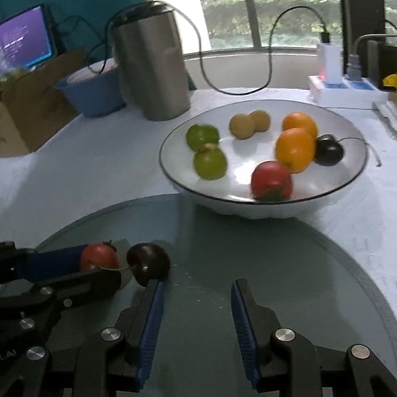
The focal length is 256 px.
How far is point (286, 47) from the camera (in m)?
1.454
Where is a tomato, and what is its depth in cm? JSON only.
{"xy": [99, 257], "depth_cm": 14.7}
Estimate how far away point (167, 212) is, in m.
0.202
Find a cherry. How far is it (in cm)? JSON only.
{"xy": [148, 264], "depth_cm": 14.3}
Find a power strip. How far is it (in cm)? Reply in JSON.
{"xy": [346, 87], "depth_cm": 26.2}
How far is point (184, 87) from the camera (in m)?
0.322
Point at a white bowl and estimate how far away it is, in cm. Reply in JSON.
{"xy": [167, 164], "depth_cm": 20.1}
